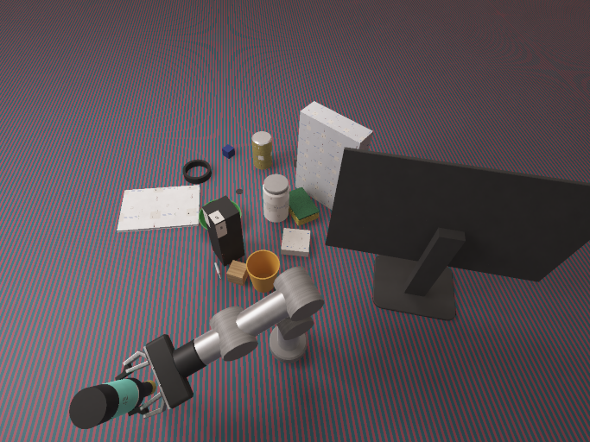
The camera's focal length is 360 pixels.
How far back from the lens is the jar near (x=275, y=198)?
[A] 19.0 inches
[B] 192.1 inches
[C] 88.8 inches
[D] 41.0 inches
[D] 41.0 inches
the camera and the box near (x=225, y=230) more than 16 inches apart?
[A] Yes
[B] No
[A] Yes
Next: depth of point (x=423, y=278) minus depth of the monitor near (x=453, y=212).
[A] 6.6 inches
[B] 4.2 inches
[A] 6.6 inches
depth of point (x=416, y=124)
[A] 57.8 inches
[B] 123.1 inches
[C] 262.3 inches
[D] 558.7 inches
[A] 57.8 inches
